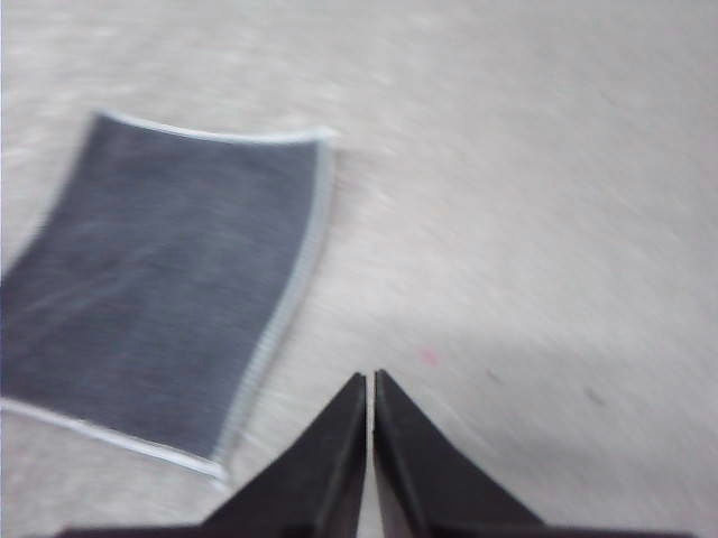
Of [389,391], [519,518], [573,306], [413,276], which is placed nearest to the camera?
[519,518]

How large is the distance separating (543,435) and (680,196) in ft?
0.642

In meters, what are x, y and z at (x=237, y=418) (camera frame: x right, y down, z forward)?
(-0.076, 0.088, 0.295)

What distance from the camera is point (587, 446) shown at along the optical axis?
0.867 feet

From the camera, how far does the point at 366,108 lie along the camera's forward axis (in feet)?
1.432

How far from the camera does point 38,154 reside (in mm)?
457

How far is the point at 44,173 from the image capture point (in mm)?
441

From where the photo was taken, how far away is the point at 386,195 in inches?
14.89

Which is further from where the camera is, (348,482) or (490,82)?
(490,82)

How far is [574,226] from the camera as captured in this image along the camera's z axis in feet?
1.120

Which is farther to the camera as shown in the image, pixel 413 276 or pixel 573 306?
pixel 413 276

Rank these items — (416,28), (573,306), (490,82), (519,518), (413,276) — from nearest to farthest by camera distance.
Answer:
(519,518), (573,306), (413,276), (490,82), (416,28)

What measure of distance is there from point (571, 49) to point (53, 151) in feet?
1.534

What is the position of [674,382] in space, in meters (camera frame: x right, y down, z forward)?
(0.166, 0.063, 0.277)

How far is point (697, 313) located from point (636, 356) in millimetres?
48

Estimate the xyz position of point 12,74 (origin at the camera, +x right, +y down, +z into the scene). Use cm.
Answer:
(-37.8, -20.6, 53.8)

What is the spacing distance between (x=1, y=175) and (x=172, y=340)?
10.32 inches

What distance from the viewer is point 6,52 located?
56.8 cm

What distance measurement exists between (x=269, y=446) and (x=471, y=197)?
8.48 inches

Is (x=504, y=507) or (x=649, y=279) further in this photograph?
(x=649, y=279)

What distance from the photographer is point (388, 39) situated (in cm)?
48.9

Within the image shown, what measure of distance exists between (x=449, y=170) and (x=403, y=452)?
0.321 metres

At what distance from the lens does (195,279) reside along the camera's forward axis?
354 mm
